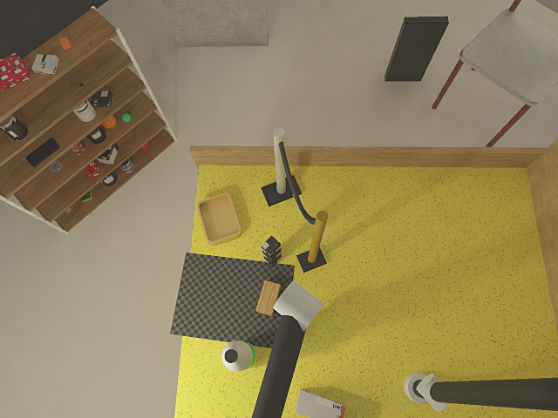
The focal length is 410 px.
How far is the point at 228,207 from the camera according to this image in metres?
1.375

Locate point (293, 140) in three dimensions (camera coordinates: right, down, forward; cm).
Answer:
(8.3, -40.6, 244.8)

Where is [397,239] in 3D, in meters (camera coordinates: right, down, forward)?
(0.375, 0.099, 1.330)

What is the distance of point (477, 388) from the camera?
2.667 feet

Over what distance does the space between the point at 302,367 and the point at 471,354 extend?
485mm

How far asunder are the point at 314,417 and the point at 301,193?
66.9cm

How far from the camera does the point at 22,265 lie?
222.7 cm

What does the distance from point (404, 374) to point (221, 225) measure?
0.708m

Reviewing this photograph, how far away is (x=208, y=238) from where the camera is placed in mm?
1330

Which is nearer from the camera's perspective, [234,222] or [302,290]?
[302,290]

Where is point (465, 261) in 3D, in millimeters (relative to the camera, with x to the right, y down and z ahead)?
(575, 163, 1303)

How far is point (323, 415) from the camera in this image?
43.39 inches

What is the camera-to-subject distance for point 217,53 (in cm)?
267.3

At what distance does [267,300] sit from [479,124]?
1.881 meters

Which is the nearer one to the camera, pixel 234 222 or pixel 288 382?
pixel 288 382

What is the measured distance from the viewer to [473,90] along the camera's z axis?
253.4 cm

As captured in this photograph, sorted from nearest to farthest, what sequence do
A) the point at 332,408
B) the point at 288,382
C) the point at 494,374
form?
the point at 288,382
the point at 332,408
the point at 494,374

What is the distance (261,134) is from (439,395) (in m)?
1.801

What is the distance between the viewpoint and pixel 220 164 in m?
1.423

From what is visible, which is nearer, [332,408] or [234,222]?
[332,408]

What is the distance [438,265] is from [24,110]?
5.687 feet

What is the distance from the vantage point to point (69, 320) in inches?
83.62

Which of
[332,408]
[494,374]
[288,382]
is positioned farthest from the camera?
[494,374]
